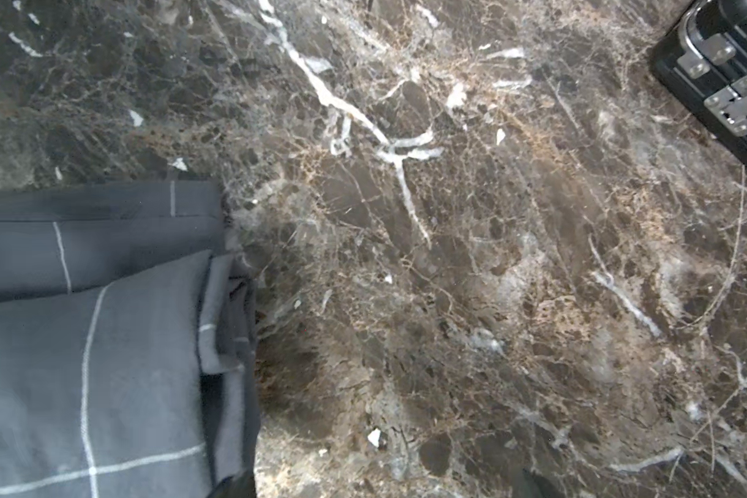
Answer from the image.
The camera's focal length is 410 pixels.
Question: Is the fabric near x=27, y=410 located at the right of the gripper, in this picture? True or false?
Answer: False

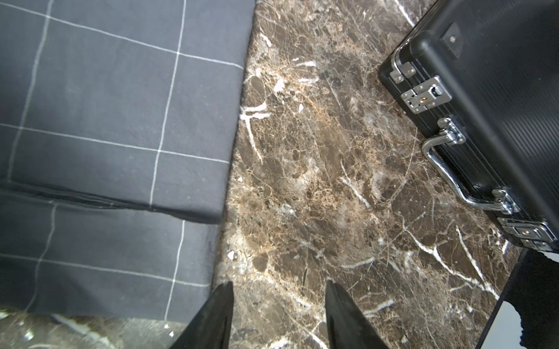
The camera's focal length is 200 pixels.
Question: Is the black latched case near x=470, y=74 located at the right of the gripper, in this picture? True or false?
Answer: True

